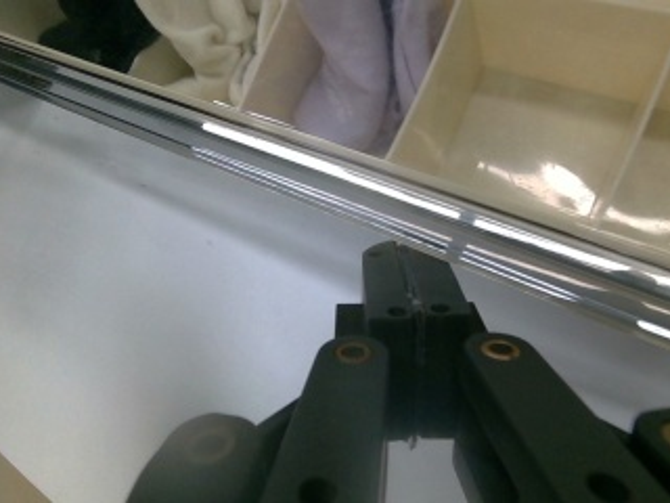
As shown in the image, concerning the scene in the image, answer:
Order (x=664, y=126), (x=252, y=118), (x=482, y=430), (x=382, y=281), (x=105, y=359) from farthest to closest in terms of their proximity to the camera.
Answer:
(x=105, y=359)
(x=664, y=126)
(x=252, y=118)
(x=382, y=281)
(x=482, y=430)

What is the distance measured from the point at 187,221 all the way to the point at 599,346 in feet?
0.591

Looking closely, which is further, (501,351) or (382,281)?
(382,281)

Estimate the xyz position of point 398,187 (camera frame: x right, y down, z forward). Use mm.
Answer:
(15, -15, 103)

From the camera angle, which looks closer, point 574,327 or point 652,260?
point 652,260

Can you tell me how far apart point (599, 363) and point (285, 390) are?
0.384 ft

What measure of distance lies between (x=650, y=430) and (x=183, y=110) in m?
0.126

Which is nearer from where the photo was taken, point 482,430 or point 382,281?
point 482,430

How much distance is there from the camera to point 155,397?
0.213 meters

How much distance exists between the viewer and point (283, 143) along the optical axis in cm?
11.4

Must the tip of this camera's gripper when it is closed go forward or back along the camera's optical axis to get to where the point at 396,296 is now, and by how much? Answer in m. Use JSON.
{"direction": "back", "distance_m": 0.024}

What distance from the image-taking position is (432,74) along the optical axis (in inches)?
5.09

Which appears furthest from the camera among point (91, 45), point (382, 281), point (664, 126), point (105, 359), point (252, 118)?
point (105, 359)

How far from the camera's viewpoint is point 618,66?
0.134 m

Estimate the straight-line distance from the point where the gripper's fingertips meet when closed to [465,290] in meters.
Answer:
0.063

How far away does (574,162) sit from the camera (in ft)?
0.504

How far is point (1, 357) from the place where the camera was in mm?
258

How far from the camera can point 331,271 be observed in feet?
0.613

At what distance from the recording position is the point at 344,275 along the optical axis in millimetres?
184

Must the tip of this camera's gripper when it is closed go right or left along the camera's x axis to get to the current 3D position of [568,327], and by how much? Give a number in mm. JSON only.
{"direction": "right", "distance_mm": 64}

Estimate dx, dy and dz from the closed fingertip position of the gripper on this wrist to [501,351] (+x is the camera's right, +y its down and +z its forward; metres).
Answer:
(0.012, 0.010, -0.039)

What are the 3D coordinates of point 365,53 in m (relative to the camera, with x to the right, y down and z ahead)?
(0.009, -0.060, 0.138)

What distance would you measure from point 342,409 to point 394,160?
0.288ft

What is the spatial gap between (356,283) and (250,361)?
2.28 inches

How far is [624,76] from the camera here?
137mm

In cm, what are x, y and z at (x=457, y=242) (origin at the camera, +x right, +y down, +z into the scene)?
(2.8, -0.2, 10.2)

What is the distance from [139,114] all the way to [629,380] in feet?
0.560
